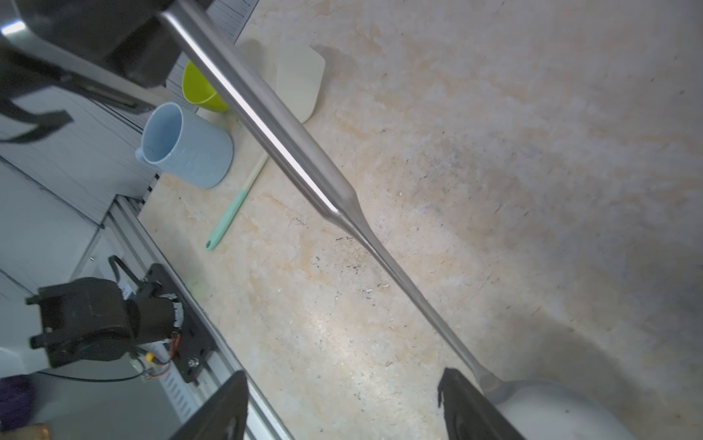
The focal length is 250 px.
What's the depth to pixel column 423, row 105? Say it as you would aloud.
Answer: thirty centimetres
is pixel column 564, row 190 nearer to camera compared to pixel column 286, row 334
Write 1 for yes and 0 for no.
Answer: 1
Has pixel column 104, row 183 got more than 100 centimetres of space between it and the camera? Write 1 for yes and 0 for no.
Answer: 0
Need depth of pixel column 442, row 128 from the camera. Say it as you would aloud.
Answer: twenty-nine centimetres
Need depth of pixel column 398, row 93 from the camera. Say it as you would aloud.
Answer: thirty-two centimetres
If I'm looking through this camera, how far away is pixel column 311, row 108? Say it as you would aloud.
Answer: thirty-four centimetres
